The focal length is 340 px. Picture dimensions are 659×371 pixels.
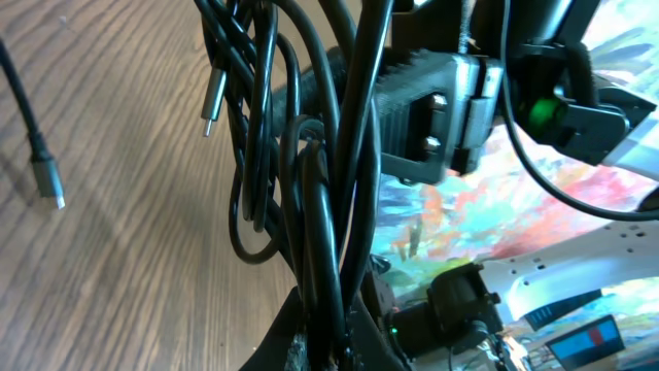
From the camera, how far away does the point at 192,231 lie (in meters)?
0.284

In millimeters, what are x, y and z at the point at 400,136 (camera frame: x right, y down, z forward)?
(34, -24, 165)

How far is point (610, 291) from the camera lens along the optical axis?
165.3cm

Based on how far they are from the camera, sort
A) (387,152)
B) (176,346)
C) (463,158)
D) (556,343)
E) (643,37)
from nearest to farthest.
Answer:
1. (387,152)
2. (463,158)
3. (176,346)
4. (643,37)
5. (556,343)

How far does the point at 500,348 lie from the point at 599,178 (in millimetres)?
766

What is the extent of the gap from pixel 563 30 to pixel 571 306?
1.972m

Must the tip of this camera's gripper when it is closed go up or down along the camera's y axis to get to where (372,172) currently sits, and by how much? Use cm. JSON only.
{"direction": "up", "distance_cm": 3.7}

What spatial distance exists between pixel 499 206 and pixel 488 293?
0.960 m

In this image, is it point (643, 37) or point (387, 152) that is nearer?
point (387, 152)

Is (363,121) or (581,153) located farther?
(581,153)

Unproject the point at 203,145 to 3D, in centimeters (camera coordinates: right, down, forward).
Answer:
(-13.7, -4.3, 36.0)

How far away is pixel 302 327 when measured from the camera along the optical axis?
0.073 metres

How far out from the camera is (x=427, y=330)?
42.6cm

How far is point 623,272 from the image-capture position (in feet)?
1.194

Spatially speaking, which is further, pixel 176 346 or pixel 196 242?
pixel 196 242

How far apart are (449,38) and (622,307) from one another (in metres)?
2.331

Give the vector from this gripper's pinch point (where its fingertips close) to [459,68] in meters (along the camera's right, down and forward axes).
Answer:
(0.060, -0.088, 0.058)

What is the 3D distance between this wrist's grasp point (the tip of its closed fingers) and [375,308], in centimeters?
42.2

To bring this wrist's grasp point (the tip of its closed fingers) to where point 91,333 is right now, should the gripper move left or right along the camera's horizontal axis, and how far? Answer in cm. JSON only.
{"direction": "left", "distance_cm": 13.1}

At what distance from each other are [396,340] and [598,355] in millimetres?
2297

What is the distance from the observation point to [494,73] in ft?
0.553

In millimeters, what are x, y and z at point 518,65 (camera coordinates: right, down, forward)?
(134, -86, 237)

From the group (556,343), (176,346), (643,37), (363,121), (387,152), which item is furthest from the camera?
(556,343)

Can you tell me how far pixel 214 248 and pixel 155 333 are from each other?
0.092 meters

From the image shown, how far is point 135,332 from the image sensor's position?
0.667 ft

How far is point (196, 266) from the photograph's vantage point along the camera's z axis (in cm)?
27.0

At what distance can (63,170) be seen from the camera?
21.5 centimetres
